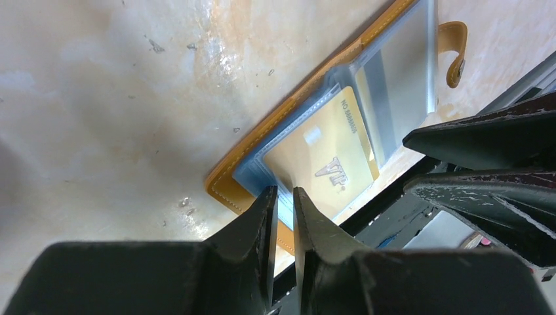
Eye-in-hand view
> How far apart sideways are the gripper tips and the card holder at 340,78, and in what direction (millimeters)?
Right by 27 millimeters
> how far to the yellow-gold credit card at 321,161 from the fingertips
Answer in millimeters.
Around 27 millimeters
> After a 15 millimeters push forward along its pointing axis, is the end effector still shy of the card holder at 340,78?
Yep
